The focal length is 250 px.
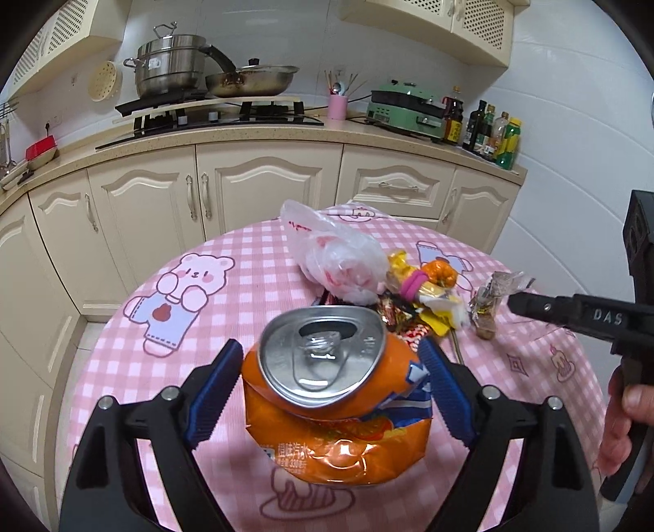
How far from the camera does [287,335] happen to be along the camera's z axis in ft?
0.343

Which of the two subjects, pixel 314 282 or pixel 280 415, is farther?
pixel 314 282

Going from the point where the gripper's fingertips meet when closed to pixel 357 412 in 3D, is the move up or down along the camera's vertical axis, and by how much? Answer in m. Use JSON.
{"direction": "down", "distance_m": 0.017}

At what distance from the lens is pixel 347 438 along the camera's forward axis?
8.7 cm

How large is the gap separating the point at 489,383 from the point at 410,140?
0.753m

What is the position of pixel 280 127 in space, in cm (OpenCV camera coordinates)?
(-12.8, -38.3, 57.1)

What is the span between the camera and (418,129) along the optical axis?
74.4 cm

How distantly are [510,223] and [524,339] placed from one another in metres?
0.974

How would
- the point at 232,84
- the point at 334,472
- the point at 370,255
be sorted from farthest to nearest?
the point at 232,84, the point at 370,255, the point at 334,472

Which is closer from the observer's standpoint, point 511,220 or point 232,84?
point 232,84

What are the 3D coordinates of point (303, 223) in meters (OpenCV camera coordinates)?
(-0.021, -0.040, 0.196)

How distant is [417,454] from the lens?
84 mm

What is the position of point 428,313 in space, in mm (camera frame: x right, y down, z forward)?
(87, 34, 206)

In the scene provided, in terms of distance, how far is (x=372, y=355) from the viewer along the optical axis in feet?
0.303

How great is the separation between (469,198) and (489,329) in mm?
801

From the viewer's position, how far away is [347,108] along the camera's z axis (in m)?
1.000

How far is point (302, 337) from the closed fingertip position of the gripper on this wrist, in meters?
0.030

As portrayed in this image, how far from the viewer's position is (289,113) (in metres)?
0.788

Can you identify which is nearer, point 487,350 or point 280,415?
point 280,415

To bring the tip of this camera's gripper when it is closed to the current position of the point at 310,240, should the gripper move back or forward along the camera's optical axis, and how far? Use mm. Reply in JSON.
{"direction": "forward", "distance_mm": 67}

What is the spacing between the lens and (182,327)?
18.6 centimetres

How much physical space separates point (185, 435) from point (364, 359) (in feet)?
0.228

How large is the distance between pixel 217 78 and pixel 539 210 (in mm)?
1282

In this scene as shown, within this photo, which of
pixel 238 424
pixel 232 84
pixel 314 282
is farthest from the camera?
pixel 232 84

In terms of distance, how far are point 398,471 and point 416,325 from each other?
142mm

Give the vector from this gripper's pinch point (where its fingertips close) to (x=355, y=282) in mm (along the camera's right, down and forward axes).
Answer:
(19, -29, 56)

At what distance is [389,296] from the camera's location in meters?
0.224
